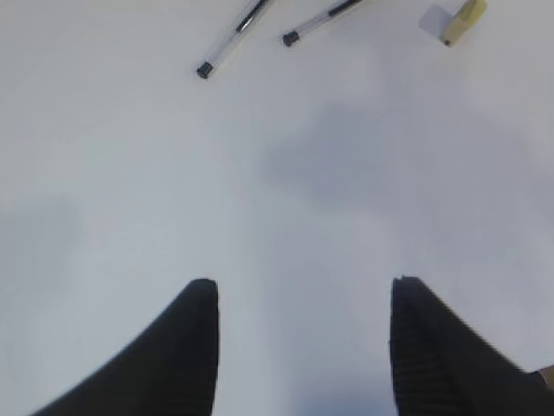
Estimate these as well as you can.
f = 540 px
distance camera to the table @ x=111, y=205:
33.3 centimeters
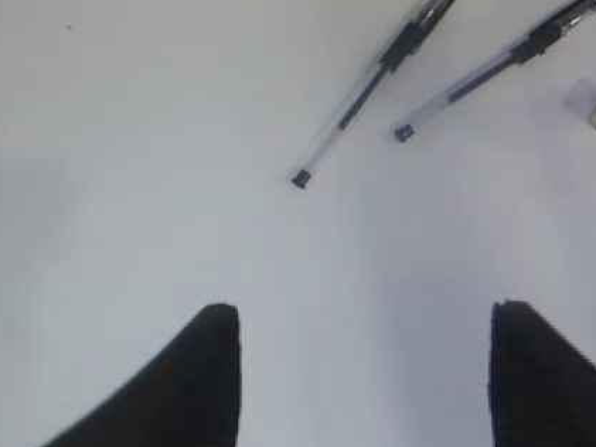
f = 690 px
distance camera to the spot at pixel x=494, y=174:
38.0 centimeters
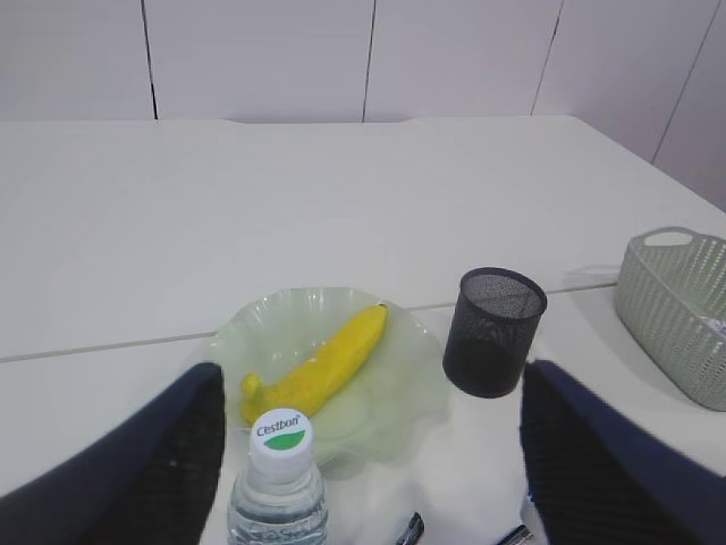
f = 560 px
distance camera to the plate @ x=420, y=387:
52.4 centimeters
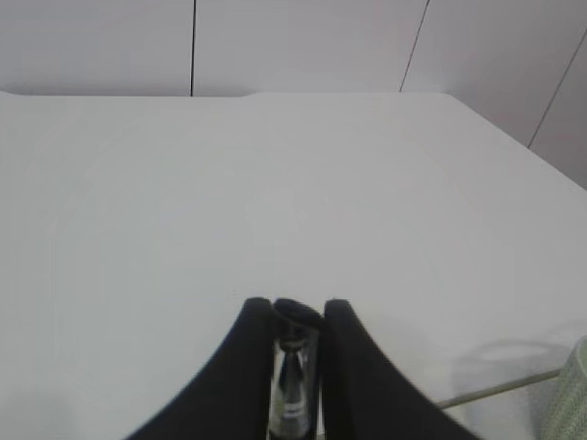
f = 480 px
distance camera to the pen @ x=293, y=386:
11.5 centimeters
